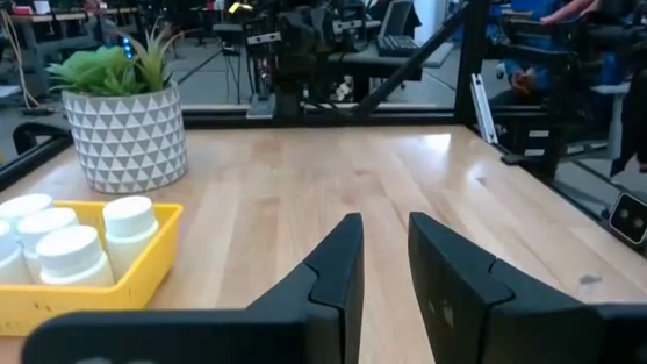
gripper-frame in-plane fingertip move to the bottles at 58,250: left 21.4 cm, down 9.4 cm
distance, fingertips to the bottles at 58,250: 26.6 cm
